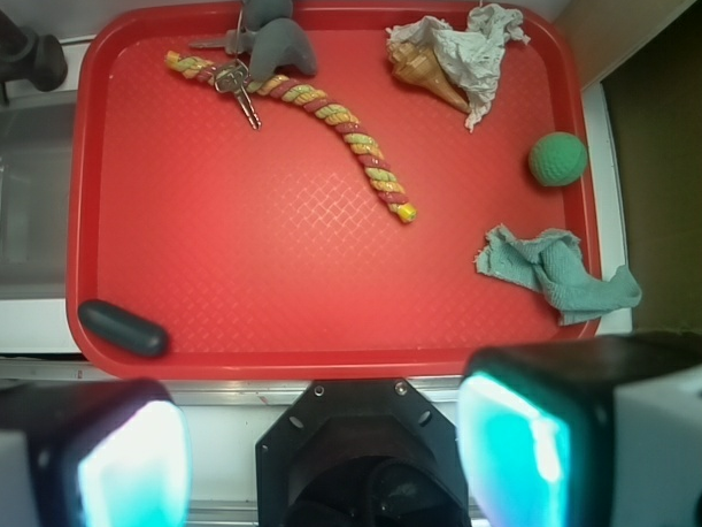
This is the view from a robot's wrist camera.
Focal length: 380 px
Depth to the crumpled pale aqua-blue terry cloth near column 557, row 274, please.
0.286 meters
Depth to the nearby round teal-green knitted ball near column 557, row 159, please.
0.285 meters
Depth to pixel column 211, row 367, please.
0.270 meters
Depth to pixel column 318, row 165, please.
0.304 meters
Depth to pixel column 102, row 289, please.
0.282 meters
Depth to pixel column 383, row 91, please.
0.315 meters
